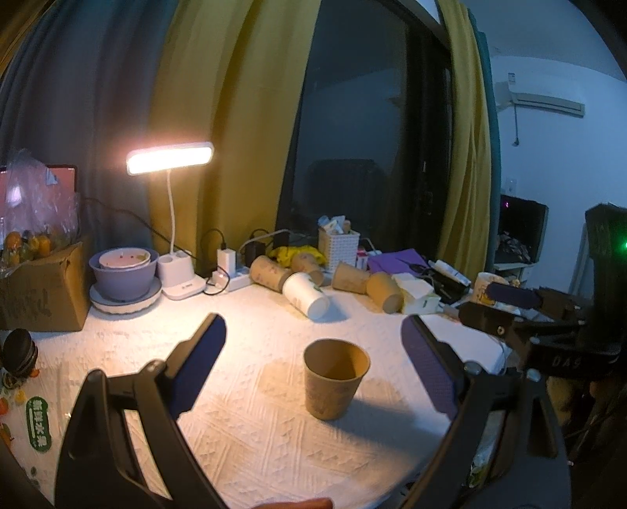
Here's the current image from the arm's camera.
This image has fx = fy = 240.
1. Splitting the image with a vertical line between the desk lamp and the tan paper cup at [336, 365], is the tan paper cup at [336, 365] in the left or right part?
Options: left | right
right
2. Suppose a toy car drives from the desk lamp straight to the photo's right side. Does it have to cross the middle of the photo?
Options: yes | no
yes
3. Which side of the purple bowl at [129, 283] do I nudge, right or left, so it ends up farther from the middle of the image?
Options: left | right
right
